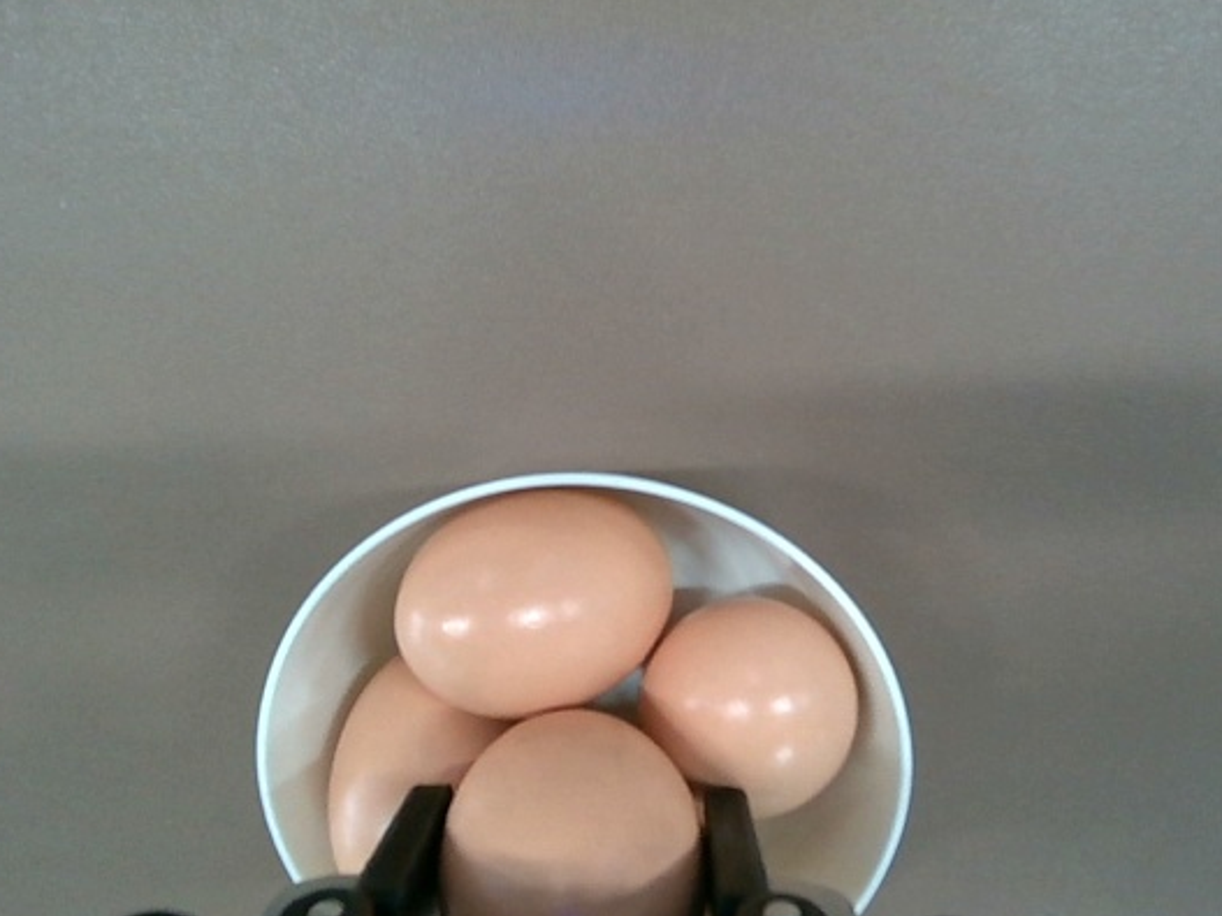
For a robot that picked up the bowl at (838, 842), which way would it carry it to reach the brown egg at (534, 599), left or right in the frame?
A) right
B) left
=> B
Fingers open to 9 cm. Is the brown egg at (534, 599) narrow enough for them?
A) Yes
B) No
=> A
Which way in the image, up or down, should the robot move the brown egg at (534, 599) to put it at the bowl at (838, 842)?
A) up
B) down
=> B
